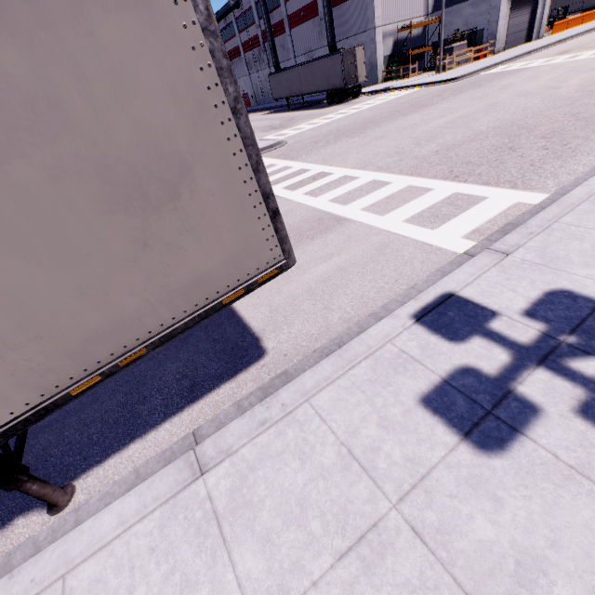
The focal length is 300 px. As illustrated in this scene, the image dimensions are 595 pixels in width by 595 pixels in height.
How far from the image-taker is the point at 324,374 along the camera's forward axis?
3.49 m

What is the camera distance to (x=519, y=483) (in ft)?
7.51

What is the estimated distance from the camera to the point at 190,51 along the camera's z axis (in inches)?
82.8

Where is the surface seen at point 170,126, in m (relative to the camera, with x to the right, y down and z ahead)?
(-0.95, -1.28, 2.22)

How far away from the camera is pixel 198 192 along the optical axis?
8.25 feet

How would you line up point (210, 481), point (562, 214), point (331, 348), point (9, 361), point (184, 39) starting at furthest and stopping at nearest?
point (562, 214) → point (331, 348) → point (210, 481) → point (9, 361) → point (184, 39)

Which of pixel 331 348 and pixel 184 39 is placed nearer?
pixel 184 39

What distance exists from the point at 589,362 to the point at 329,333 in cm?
283

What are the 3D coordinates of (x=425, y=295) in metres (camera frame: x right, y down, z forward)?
(1.80, -0.03, 4.18)

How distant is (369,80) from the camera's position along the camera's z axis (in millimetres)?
34375

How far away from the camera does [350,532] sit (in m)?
2.29

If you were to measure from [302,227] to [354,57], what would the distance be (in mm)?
27441

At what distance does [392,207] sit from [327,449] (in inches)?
245

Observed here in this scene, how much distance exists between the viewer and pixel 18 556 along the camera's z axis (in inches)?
113

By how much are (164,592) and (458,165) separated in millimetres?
10590

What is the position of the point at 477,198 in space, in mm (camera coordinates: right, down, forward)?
(4101, -2257, 6781)

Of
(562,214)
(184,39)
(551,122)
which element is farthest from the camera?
(551,122)

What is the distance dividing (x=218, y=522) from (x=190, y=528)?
0.26 meters

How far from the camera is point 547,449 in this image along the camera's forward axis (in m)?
2.43

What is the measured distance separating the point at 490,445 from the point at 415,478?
28.0 inches

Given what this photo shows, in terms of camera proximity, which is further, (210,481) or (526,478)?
(210,481)

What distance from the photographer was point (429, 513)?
7.45 ft

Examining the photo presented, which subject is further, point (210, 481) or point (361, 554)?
point (210, 481)
